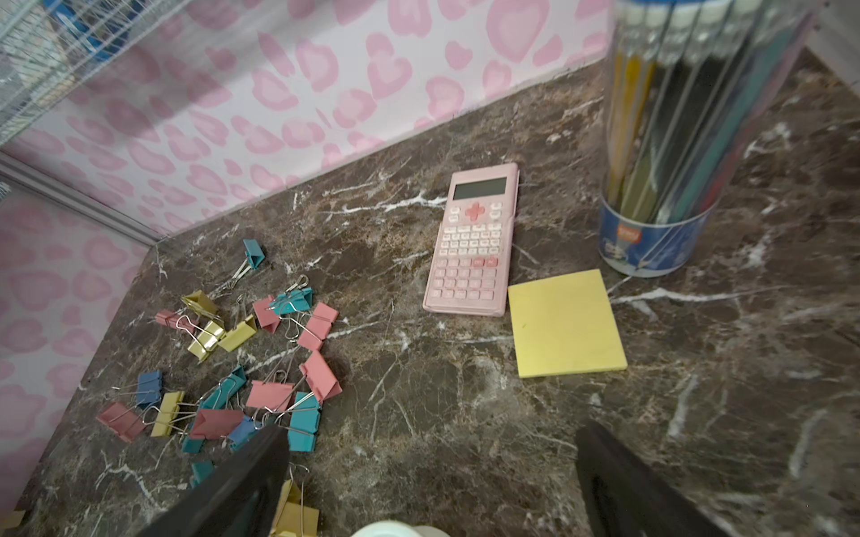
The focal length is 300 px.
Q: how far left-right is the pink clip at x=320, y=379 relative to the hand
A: 11.2 centimetres left to line up with the pink clip at x=320, y=379.
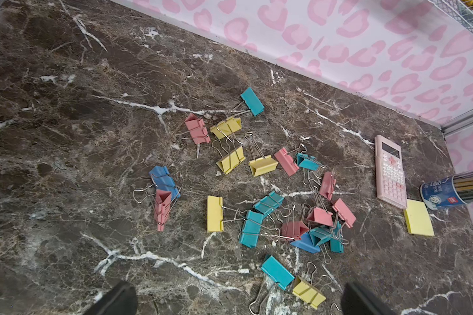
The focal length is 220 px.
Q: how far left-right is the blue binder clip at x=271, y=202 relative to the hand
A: 5.6 centimetres right to line up with the blue binder clip at x=271, y=202.
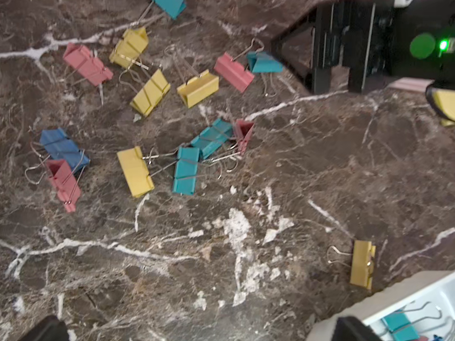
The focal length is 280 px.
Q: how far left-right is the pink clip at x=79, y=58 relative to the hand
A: 13.2 centimetres left to line up with the pink clip at x=79, y=58.
